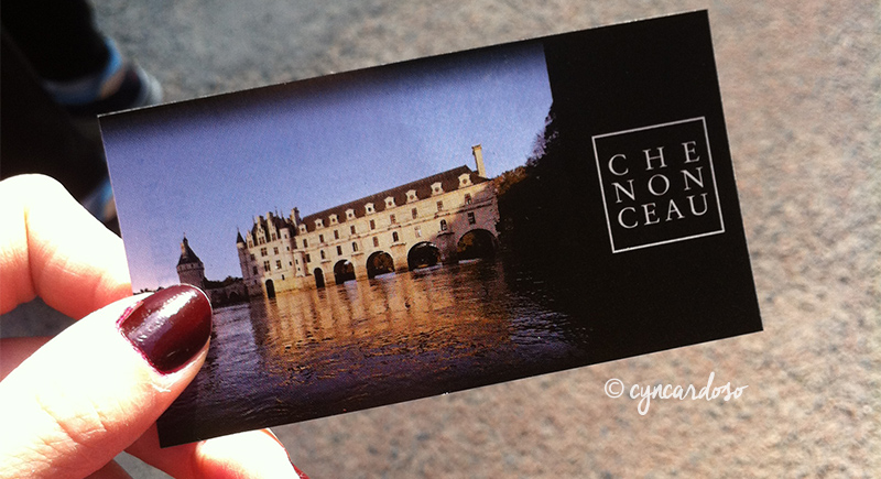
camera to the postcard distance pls 12.8 cm
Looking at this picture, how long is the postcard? 9.8 cm
